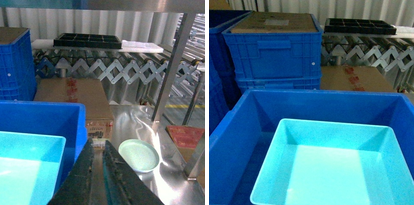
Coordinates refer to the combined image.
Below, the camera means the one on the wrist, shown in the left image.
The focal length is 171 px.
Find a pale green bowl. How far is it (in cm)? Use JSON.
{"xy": [139, 155], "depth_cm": 79.6}
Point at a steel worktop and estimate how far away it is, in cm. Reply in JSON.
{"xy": [173, 180], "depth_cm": 68.6}
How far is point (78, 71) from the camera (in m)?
1.120
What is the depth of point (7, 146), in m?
0.507
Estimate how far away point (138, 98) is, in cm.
186.9
